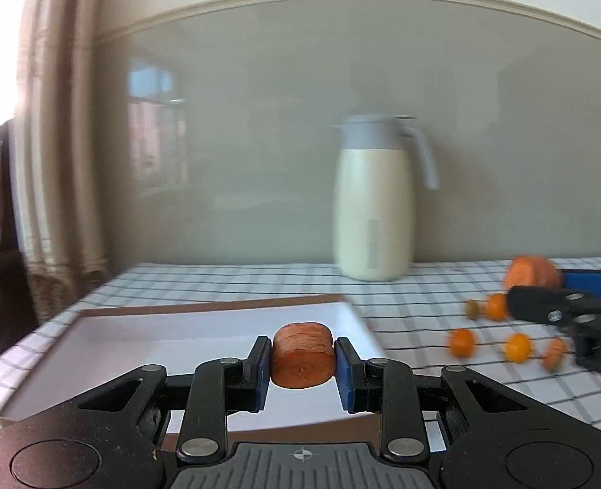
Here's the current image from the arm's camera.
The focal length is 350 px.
depth reading for the spot at pixel column 201, row 164 (centimetres): 69.1
depth of the spot at pixel column 590, row 392 (centimetres): 23.7
the spot at pixel column 208, row 448 distance from viewpoint (centimetres): 5.8
